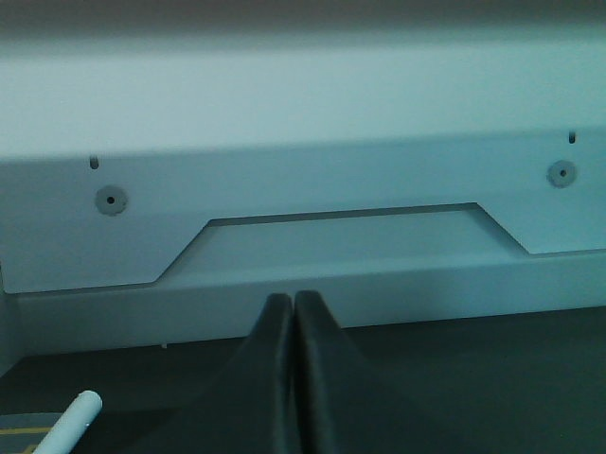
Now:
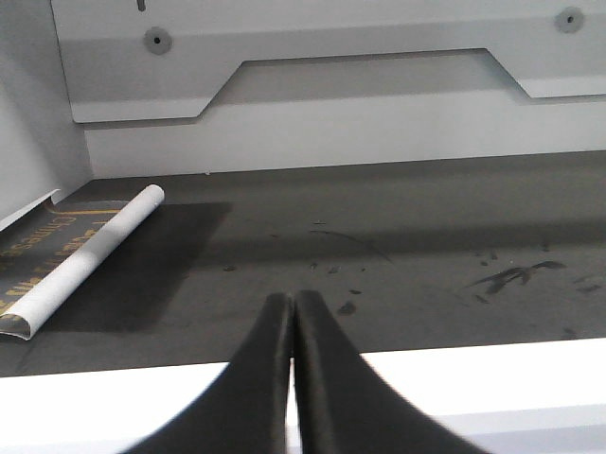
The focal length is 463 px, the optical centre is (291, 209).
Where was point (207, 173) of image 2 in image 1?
[164, 345]
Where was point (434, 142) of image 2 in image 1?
[427, 302]
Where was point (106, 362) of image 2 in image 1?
out of view
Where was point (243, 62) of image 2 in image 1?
[210, 221]
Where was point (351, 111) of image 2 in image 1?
[333, 270]
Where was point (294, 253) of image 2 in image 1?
out of view
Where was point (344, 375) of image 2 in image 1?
on the gripper
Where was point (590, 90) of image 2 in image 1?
[592, 244]
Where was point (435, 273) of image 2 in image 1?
out of view
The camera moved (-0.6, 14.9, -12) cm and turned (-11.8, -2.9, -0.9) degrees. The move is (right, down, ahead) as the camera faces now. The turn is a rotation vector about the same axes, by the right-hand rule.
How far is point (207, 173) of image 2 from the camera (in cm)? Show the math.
Match in image 1: (164, 345)
Lens distortion: small
With the camera's turn undone = (164, 345) rotated by (11.8, 2.9, 0.9) degrees = (192, 243)
Disparity in y = 243 − 173 = 70 px
Pixels from centre = 243 − 209 = 34 px
Depth = (focal length × move down − pixels from centre × move ahead) ÷ disparity = (463 × 14.9 − 34 × (-12)) ÷ 70 = (6898.7 − (-408)) ÷ 70 = 7306.7 ÷ 70 = 104.4 cm
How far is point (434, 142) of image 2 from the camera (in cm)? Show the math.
Match in image 1: (427, 302)
Lens distortion: small
With the camera's turn undone = (427, 302) rotated by (11.8, 2.9, 0.9) degrees = (449, 208)
Disparity in y = 208 − 142 = 66 px
Pixels from centre = 208 − 209 = -1 px
Depth = (focal length × move down − pixels from centre × move ahead) ÷ disparity = (463 × 14.9 − (-1) × (-12)) ÷ 66 = (6898.7 − 12) ÷ 66 = 6886.7 ÷ 66 = 104.3 cm
